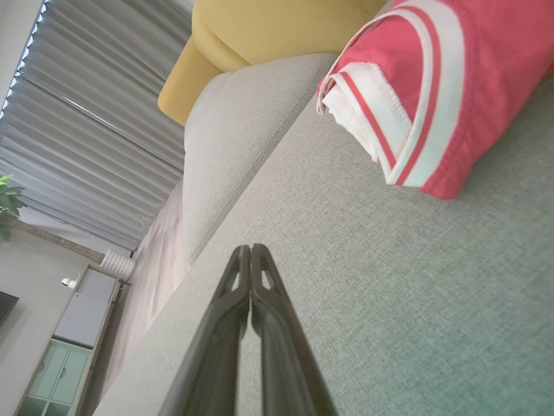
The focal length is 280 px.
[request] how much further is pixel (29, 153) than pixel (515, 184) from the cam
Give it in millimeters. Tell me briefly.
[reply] Approximately 2951 millimetres.
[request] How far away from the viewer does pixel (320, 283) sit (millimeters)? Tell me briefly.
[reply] Maybe 194 millimetres.
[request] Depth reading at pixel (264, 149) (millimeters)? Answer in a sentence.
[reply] The camera is 579 millimetres from pixel (264, 149).
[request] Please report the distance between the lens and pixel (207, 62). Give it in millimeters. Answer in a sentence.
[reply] Its depth is about 2446 millimetres.
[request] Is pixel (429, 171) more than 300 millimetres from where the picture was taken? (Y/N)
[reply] N.
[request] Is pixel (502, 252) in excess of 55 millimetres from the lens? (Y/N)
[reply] Y.
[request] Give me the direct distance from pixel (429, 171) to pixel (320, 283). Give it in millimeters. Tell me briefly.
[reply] Roughly 94 millimetres in a straight line.
